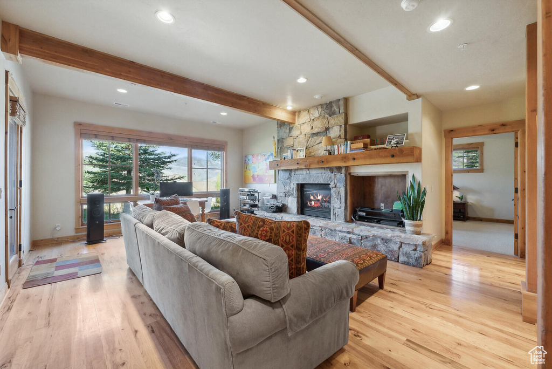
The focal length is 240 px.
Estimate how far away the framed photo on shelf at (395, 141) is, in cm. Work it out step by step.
Endpoints: (385, 142), (405, 139)
Physical size ~ 30.4 cm
Size in the image = sqrt((405 - 385)**2 + (142 - 139)**2) = 20 px
Depth = focal length * physical size / size in the image = 240 * 30.4 / 20 = 364.8 cm
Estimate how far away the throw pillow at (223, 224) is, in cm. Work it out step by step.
Endpoints: (206, 219), (236, 227)
Physical size ~ 22.5 cm
Size in the image = sqrt((236 - 206)**2 + (227 - 219)**2) = 31 px
Depth = focal length * physical size / size in the image = 240 * 22.5 / 31 = 174.2 cm
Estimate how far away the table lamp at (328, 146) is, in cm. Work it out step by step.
Endpoints: (329, 136), (327, 154)
Physical size ~ 33.9 cm
Size in the image = sqrt((329 - 327)**2 + (154 - 136)**2) = 18 px
Depth = focal length * physical size / size in the image = 240 * 33.9 / 18 = 452.0 cm
